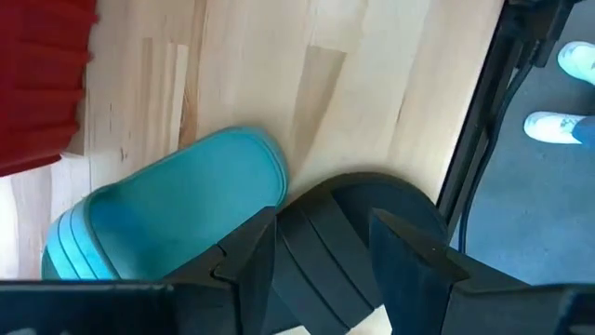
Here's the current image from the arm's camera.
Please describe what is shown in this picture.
A black gripper is positioned over a wooden surface holding a teal container-like object, a rounded black object and a ridged red object, with a black cable and a person's white shoes visible at the right.
Along the direction of approach, how far does the point seen at (177, 219) lie ahead of the tips?
The point seen at (177, 219) is 0.129 m ahead.
Which side of the fingers is the point seen at (177, 219) on, and how far over?
About 0.115 m to the left, I think.
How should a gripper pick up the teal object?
Pinch its rim gently.
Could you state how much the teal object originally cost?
The price of the teal object cannot be determined from the photo.
